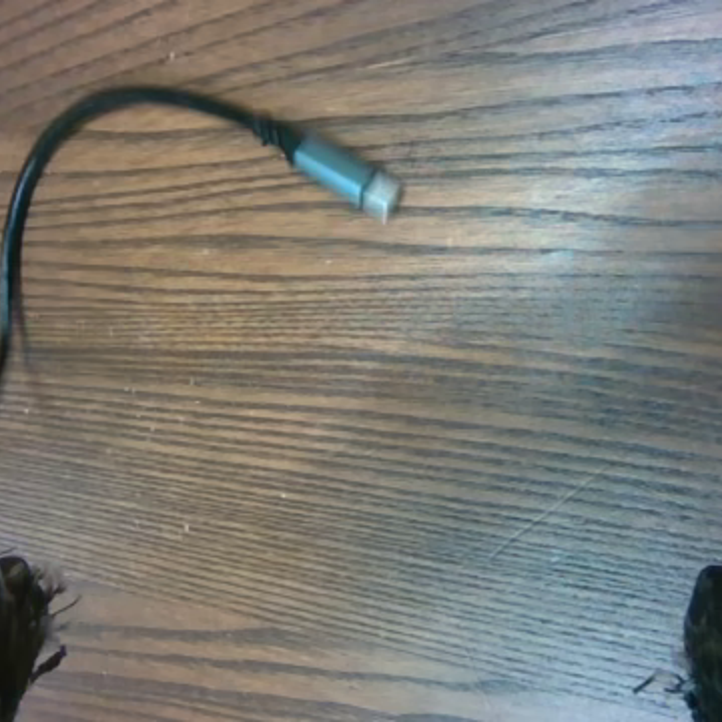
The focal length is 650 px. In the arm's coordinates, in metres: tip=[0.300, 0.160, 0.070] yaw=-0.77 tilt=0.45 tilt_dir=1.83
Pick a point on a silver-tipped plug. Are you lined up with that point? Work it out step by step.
Silver-tipped plug: pixel (325, 161)
Going straight down, the gripper lands at: (497, 438)
Gap right in the image ≈ -0.048 m
Gap up in the image ≈ 0.069 m
Image right, in the arm's axes = (cos(yaw), sin(yaw)) = (cos(-0.77), sin(-0.77)) = (0.718, -0.696)
Image up, in the arm's axes = (-sin(yaw), cos(yaw)) = (0.696, 0.718)
Move = gap right · image right + gap up · image up = -0.048 · (0.718, -0.696) + 0.069 · (0.696, 0.718) = (0.014, 0.083) m
New position = tip + move = (0.300, 0.160) + (0.014, 0.083) = (0.314, 0.243) m
Length of the move = √(0.014² + 0.083²) = 0.084 m
Lined up (within 0.02 m)? 0.084 ≥ 0.02, so no
